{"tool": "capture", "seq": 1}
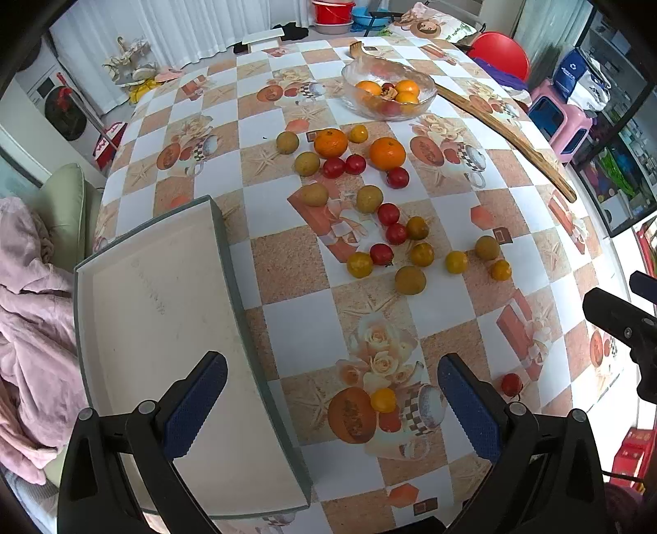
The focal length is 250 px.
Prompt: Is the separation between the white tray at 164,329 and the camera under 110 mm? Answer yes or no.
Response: No.

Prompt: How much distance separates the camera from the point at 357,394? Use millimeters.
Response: ~200 mm.

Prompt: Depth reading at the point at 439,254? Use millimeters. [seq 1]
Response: ~231 mm.

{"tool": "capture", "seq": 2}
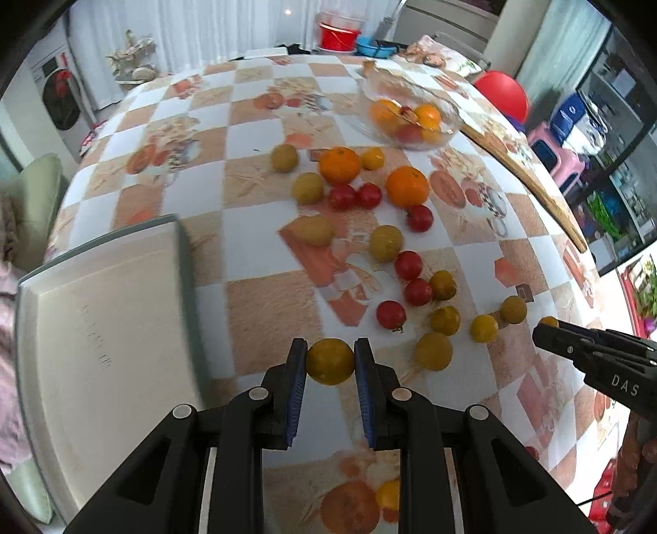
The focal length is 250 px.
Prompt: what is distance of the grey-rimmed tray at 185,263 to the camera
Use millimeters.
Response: ~151 mm.

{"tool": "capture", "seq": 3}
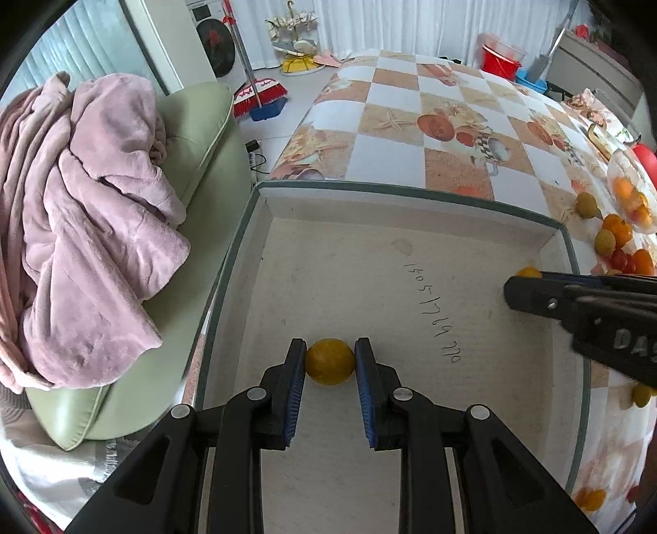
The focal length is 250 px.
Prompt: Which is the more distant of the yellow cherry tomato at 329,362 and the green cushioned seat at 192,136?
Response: The green cushioned seat.

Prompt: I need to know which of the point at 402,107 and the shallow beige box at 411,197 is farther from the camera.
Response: The point at 402,107.

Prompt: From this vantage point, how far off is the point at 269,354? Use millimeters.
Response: ~134 mm.

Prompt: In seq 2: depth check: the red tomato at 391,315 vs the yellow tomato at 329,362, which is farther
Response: The red tomato.

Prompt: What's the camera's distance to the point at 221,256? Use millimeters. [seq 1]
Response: ~194 mm.

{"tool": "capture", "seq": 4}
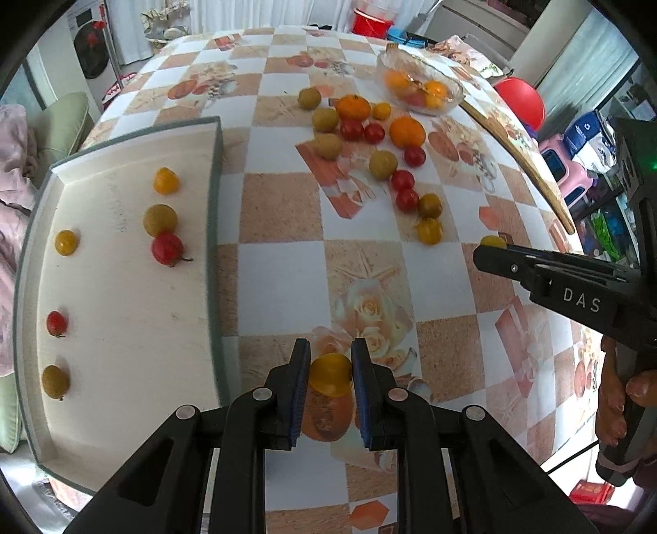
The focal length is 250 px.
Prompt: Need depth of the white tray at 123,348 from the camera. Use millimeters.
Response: ~131 mm.

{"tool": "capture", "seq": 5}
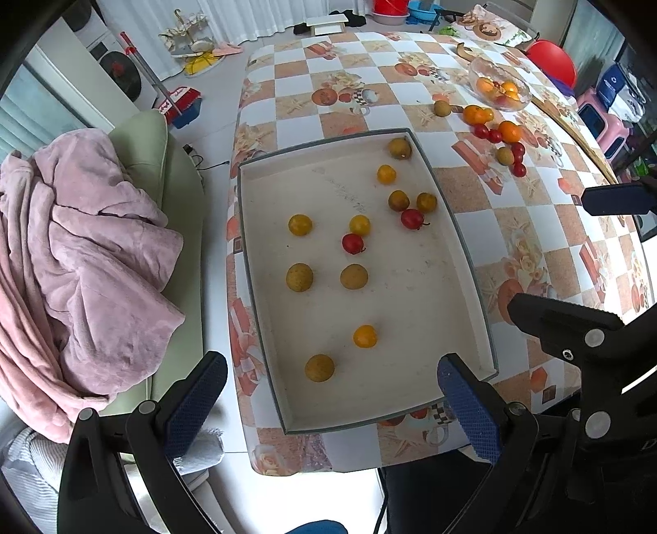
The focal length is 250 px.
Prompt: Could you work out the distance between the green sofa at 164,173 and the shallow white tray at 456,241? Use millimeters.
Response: ~759 mm.

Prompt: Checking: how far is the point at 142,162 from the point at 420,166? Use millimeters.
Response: ~674 mm.

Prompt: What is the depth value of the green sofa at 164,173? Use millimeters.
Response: ~579 mm.

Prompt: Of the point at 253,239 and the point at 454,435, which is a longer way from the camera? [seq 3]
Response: The point at 253,239.

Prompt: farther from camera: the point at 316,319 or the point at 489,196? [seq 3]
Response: The point at 489,196.

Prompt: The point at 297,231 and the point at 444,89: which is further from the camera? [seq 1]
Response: The point at 444,89.

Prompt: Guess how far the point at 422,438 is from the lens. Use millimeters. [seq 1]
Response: ~187 mm.

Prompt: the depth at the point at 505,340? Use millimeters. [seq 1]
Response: ~208 mm.

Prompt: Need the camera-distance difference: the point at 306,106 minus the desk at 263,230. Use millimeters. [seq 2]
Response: ~74 mm.

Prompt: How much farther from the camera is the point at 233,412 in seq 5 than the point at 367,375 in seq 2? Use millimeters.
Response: 708 mm.

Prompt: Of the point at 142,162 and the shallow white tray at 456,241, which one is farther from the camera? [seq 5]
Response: The point at 142,162.

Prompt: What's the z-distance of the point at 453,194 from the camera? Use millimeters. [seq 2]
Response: ~234 mm.

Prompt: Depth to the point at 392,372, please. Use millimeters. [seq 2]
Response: ~94 mm.

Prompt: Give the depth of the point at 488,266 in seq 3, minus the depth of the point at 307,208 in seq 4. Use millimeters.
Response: -51 mm.

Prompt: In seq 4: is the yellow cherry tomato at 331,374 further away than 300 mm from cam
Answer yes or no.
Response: No.

